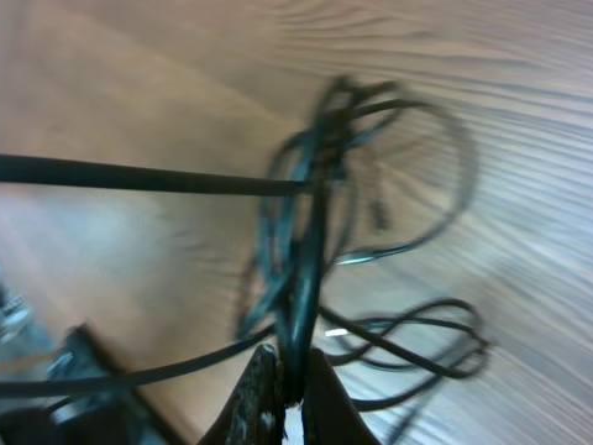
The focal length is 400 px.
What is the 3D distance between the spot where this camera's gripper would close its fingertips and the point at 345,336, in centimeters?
28.5

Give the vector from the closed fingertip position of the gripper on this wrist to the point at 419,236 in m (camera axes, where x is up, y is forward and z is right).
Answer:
(0.022, 0.246, 0.104)

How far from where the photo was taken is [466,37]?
33.1cm

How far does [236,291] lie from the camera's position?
42.9 centimetres

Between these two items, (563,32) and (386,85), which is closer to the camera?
(563,32)

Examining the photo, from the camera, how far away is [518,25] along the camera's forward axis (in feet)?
1.027

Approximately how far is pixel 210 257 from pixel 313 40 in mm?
254

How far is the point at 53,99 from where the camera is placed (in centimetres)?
61.2

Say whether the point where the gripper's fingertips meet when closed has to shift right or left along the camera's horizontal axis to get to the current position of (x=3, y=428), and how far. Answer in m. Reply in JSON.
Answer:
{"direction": "left", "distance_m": 0.248}

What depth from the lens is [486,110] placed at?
321 mm

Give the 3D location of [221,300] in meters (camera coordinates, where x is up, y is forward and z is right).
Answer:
(-0.085, 0.437, -0.081)

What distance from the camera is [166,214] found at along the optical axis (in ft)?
1.588

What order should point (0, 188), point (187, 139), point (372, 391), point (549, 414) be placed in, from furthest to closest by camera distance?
point (0, 188), point (187, 139), point (372, 391), point (549, 414)

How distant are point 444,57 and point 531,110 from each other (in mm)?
85

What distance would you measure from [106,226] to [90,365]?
176 millimetres

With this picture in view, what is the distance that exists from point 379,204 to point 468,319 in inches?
4.73

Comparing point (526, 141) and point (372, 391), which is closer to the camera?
point (526, 141)

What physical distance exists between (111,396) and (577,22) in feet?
1.904

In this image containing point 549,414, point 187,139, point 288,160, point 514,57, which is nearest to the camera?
point 549,414

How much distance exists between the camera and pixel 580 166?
11.38 inches

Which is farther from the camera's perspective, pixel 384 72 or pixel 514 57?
pixel 384 72

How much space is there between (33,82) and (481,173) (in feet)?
2.231

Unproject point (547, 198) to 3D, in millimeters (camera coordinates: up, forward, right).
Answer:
(18, 298, 190)

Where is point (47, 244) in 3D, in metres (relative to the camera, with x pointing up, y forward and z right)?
(-0.032, 0.598, -0.371)

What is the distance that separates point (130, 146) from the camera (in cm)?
52.1

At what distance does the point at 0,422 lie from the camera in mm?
342

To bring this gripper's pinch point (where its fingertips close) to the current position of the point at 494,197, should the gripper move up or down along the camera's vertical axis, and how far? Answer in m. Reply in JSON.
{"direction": "up", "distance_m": 0.054}
